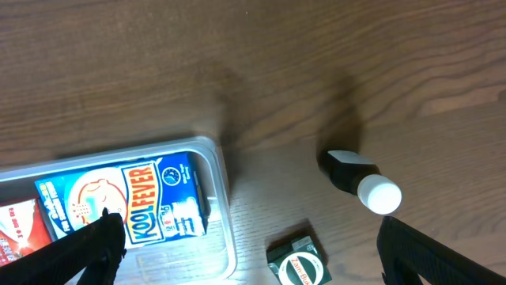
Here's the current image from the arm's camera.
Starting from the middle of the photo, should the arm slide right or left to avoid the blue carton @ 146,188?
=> right
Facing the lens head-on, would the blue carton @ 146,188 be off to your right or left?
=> right
